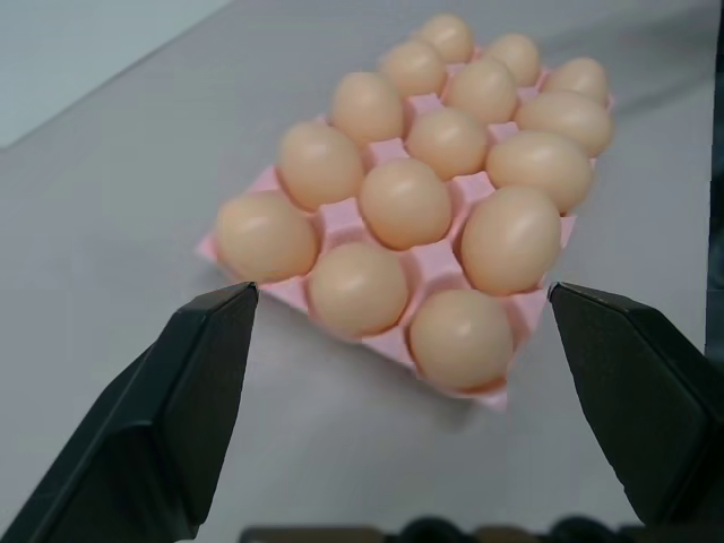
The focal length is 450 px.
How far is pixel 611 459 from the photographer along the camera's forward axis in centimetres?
7.8

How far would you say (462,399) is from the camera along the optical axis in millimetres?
184

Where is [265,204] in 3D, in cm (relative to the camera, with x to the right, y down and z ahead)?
(-3.9, -2.8, 18.1)

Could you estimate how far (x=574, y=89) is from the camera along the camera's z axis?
0.252 metres

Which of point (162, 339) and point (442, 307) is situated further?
point (442, 307)

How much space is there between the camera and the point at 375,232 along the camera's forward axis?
0.192 meters

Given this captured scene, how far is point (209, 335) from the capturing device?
73mm

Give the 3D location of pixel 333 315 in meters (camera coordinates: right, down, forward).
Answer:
(-0.011, 0.016, 0.167)

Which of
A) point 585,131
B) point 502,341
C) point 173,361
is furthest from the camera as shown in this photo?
point 585,131

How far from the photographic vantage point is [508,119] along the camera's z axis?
24.1cm

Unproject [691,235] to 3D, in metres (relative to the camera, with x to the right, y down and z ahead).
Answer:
(0.182, -0.021, 0.244)

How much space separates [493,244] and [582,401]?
0.096m

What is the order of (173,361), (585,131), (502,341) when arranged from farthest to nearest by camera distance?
(585,131), (502,341), (173,361)

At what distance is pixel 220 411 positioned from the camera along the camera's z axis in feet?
0.252

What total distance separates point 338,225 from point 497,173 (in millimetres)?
76

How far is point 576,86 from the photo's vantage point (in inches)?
9.92

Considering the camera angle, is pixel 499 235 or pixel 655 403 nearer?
pixel 655 403

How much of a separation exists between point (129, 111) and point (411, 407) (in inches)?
9.76

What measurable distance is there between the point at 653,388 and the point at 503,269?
0.111m

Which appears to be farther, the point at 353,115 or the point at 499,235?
the point at 353,115

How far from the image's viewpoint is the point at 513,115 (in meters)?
0.242

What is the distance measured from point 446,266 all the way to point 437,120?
7.4 cm

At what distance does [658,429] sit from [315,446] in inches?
5.04
